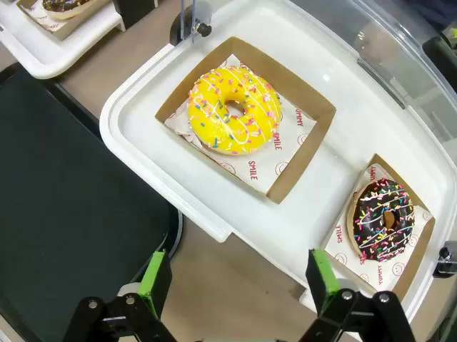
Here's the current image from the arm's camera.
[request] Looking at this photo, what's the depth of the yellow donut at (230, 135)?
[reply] 0.231 metres from the camera.
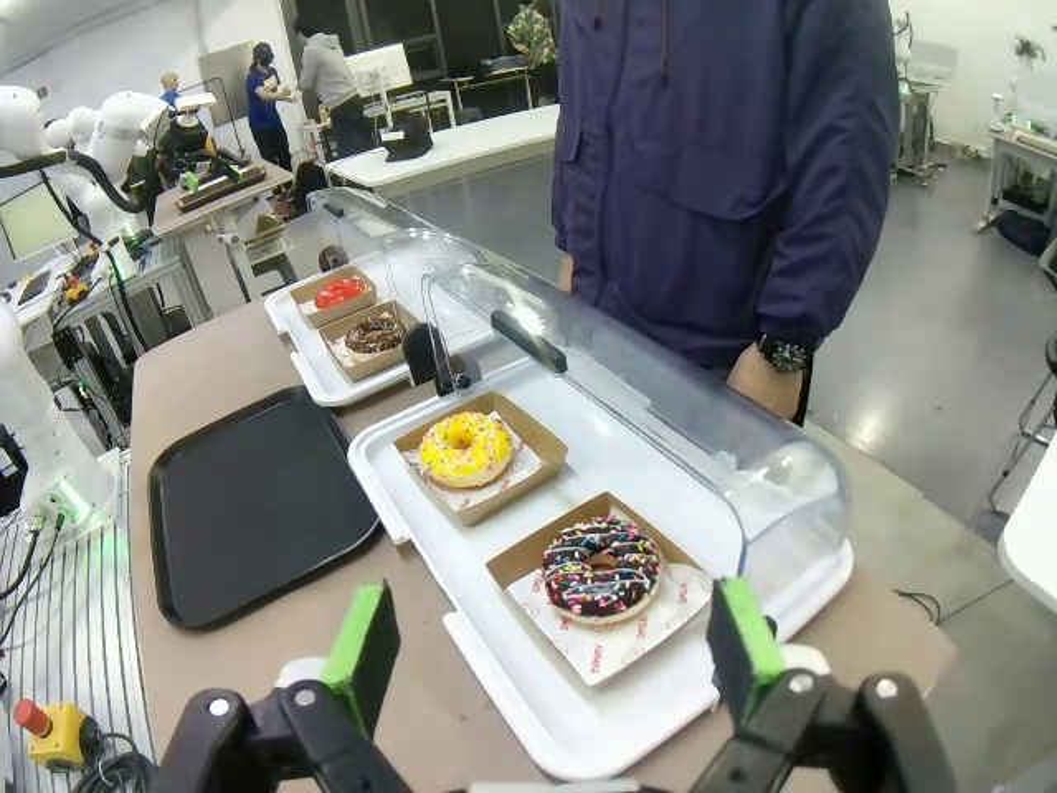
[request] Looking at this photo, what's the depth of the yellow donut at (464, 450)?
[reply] 0.586 metres from the camera.
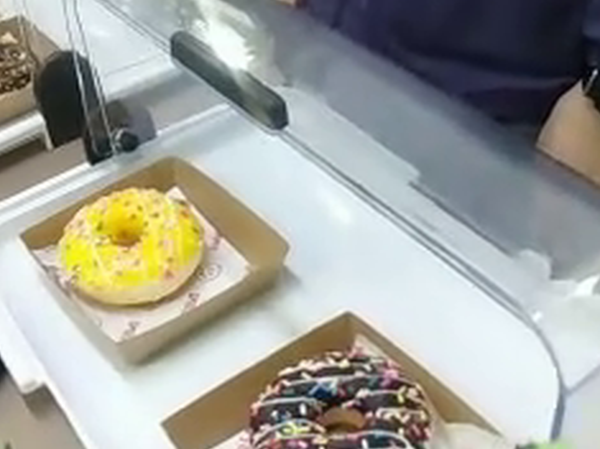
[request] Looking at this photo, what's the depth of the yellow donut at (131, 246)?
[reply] 0.588 metres from the camera.
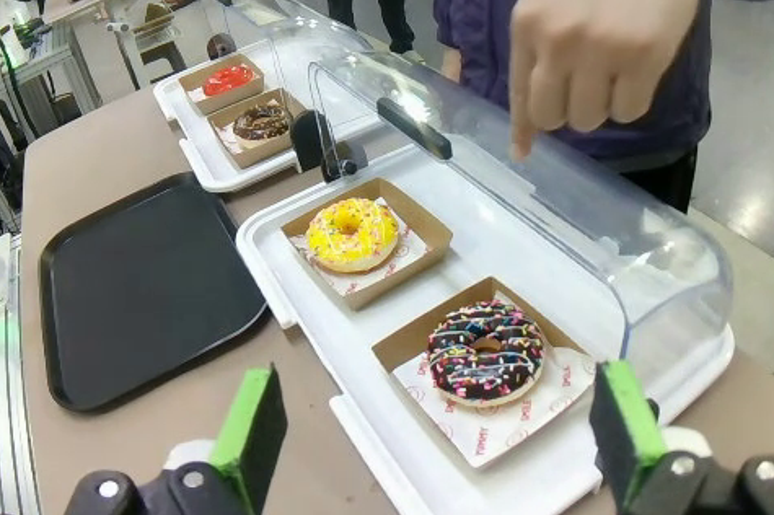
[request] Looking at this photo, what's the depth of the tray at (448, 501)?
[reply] 0.385 metres from the camera.
